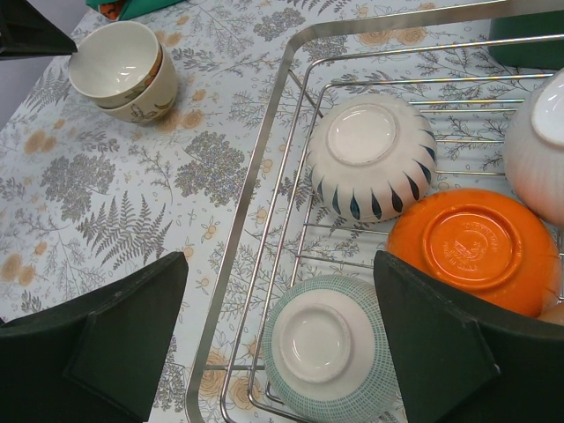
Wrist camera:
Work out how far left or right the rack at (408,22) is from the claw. Right by 94 millimetres.
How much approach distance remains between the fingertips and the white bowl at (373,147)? About 124 millimetres.
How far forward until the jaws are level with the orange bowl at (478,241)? About 41 millimetres.
